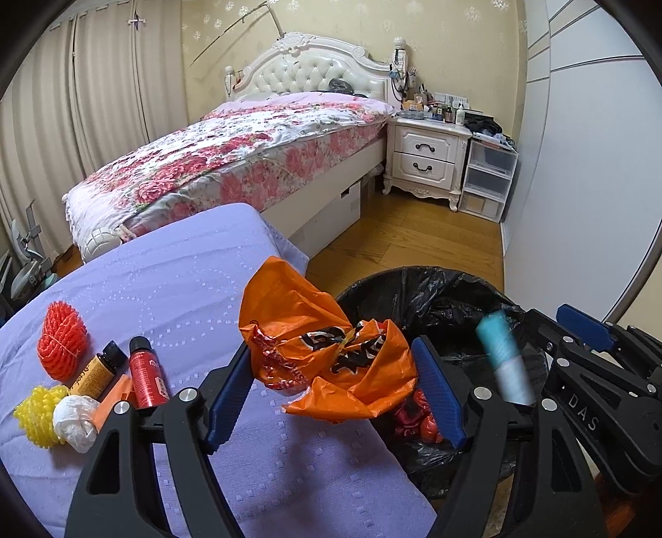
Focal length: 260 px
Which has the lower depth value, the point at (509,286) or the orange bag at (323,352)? the orange bag at (323,352)
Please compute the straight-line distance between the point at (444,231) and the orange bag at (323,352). 57.9 inches
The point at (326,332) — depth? 4.1 inches
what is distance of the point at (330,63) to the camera 59.3 inches
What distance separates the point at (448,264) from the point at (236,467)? 49.1 inches
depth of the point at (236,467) 4.1 inches
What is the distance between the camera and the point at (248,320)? 4.1 inches
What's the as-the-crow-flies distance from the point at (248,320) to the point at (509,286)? 46.0 inches
